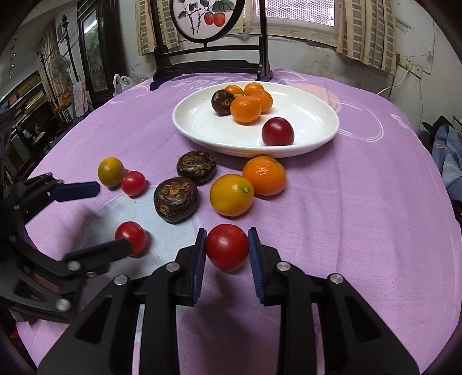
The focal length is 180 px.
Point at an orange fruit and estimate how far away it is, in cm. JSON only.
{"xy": [265, 172], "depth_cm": 15.8}
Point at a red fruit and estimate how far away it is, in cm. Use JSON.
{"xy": [276, 132], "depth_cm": 18.5}
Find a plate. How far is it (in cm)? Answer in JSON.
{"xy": [313, 120], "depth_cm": 25.2}
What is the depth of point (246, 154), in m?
0.181
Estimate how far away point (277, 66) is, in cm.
85.2
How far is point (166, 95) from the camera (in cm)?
38.1
